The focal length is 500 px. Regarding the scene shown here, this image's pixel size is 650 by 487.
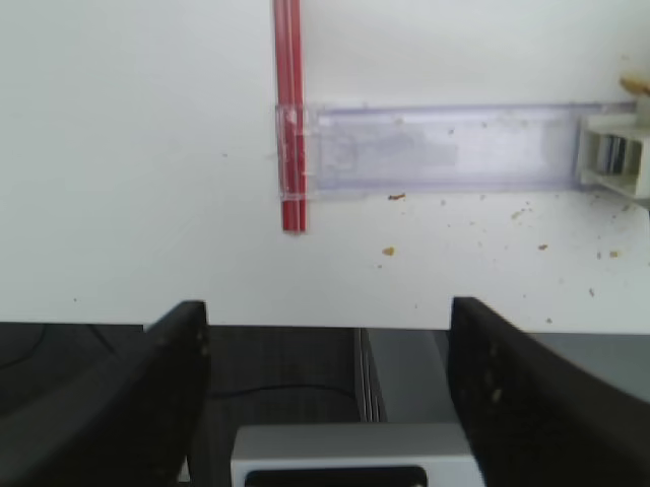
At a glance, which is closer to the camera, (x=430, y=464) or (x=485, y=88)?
(x=485, y=88)

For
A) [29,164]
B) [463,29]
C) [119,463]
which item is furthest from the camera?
[29,164]

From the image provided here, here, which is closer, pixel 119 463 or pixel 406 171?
pixel 119 463

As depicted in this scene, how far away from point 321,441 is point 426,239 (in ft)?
0.360

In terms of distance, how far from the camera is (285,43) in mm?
198

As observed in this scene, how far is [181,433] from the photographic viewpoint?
101 mm

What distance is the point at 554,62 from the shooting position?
0.196 metres

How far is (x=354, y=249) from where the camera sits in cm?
22.4

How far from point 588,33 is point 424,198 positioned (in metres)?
0.088

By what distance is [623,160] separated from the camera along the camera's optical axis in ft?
0.571

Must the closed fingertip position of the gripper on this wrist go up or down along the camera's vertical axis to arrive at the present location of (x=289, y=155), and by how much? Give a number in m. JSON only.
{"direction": "up", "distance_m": 0.056}

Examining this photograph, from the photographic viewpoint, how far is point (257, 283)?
23.1 cm

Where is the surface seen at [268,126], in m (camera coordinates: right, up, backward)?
(-0.024, 0.040, -0.209)

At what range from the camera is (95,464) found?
0.213 feet

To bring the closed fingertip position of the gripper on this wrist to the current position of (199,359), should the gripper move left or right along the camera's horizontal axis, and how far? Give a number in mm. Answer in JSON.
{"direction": "left", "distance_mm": 29}

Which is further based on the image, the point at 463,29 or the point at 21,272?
the point at 21,272

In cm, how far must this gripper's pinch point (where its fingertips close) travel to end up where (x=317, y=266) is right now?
10.7

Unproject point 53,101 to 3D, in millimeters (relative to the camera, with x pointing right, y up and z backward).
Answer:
(-114, 50, -210)

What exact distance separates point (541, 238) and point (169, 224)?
0.542 feet

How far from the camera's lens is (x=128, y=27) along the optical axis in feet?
0.655

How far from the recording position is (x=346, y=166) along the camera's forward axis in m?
0.212

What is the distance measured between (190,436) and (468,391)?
6.0 centimetres

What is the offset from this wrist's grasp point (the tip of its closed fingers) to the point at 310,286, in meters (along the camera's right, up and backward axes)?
(-0.008, -0.003, -0.110)

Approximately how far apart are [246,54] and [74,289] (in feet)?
0.448

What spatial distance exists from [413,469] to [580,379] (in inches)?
6.80

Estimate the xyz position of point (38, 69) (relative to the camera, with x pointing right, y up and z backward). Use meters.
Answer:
(-0.118, 0.062, -0.206)

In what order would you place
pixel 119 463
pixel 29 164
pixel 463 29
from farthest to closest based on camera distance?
pixel 29 164
pixel 463 29
pixel 119 463
